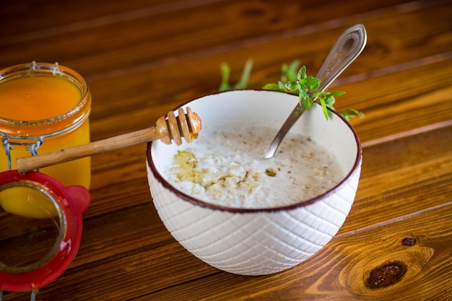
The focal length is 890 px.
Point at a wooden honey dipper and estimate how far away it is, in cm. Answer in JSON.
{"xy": [123, 141], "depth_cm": 60.5}
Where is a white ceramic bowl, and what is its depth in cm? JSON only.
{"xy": [258, 226], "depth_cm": 55.1}
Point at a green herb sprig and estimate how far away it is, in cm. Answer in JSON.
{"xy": [292, 86], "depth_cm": 62.7}
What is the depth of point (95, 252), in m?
0.645
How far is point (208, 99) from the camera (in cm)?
65.6
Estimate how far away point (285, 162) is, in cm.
62.7
